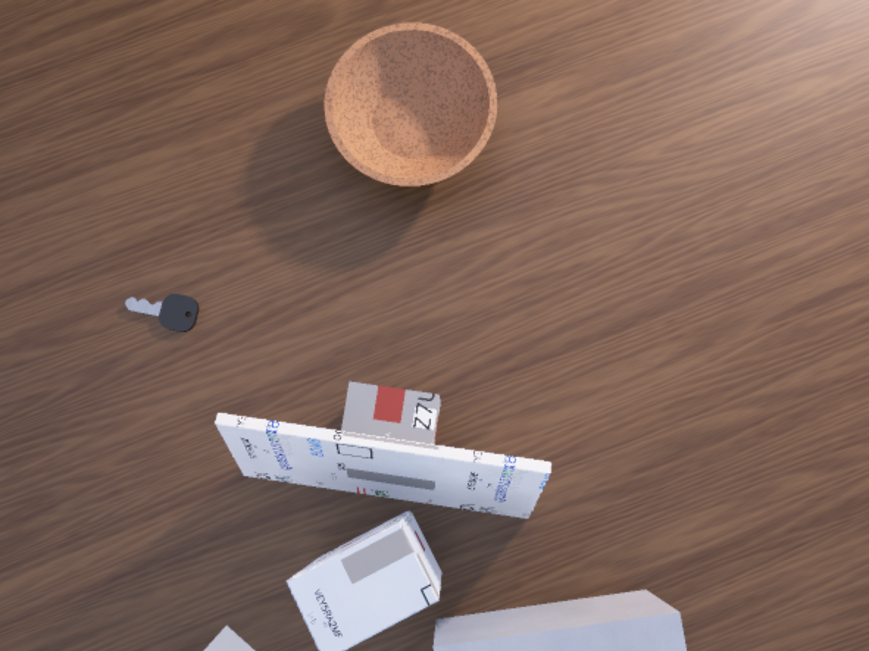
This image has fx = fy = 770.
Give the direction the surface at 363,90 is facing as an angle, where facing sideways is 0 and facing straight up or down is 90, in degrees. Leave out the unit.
49
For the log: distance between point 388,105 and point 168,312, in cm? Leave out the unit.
19
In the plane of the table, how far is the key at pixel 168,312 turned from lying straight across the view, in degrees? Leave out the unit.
12
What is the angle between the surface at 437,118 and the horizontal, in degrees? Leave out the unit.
0
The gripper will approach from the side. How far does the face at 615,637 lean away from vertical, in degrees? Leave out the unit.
90
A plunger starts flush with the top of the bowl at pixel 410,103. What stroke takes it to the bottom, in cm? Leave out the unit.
2
